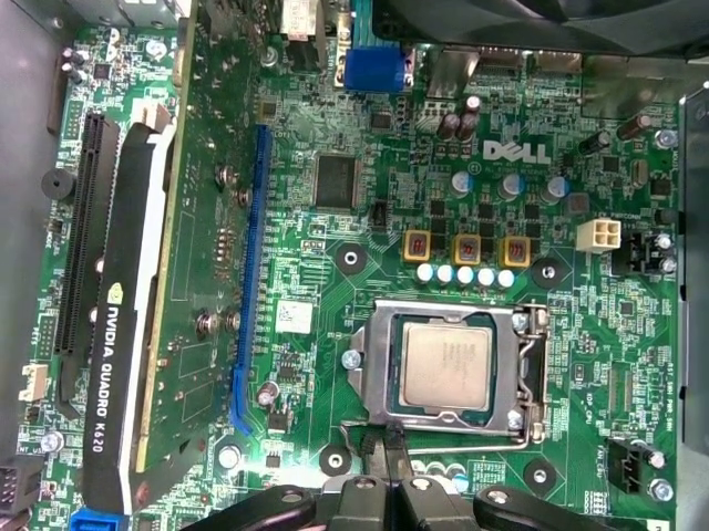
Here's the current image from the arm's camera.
Where along the depth axis is the cpu @ (445,366), counting from the camera (centimetres)? Roughly is fine. Tell me briefly.

16 cm from the camera.

Where along the depth axis is the motherboard @ (334,254), counting from the camera (centimetres)? Roughly is fine. Tell me briefly.

17 cm from the camera.

Where along the depth axis is the graphics card @ (123,333), counting from the camera (centimetres)? Roughly is fine. Tell me briefly.

10 cm from the camera.

Where along the depth axis is point (139,319), counting from the camera (centimetres)? Roughly is fine. Tell me briefly.

10 cm from the camera.

Where along the depth axis is point (604,165), counting from the camera (centimetres)? Roughly is fine. Tell me briefly.

17 cm from the camera.

Where along the depth axis is point (447,159), counting from the camera (centimetres)? Roughly is fine. Tell me briefly.

17 cm from the camera.

